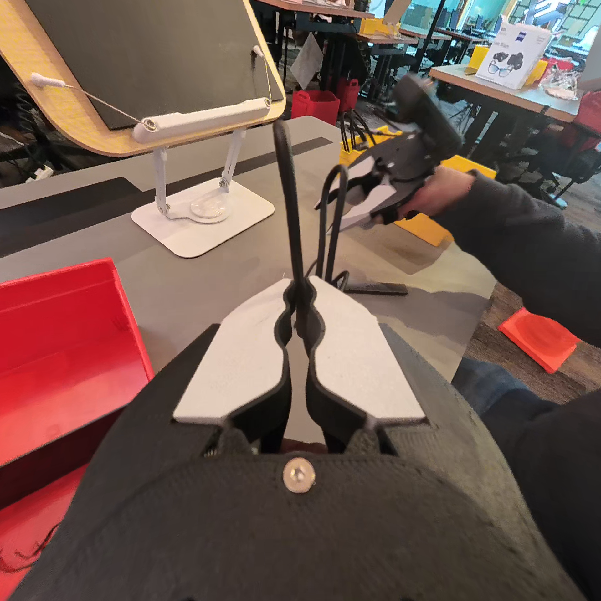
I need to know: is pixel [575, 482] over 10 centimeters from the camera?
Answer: Yep.
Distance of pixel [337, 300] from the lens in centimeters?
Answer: 10.7
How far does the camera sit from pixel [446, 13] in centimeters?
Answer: 433.0
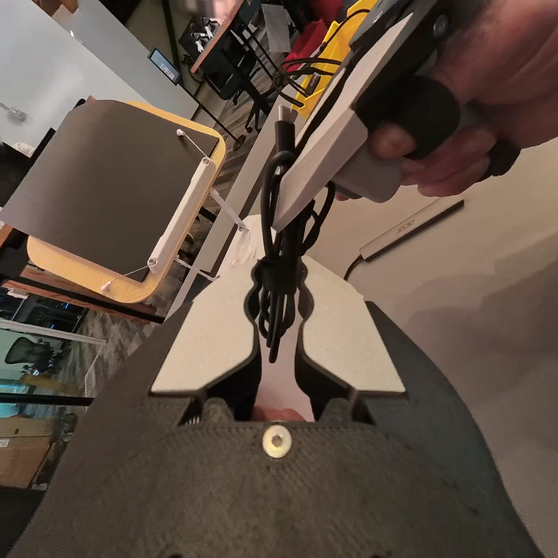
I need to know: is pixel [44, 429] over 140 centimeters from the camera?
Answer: Yep.
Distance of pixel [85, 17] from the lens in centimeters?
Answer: 402.4
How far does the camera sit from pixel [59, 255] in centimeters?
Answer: 38.1
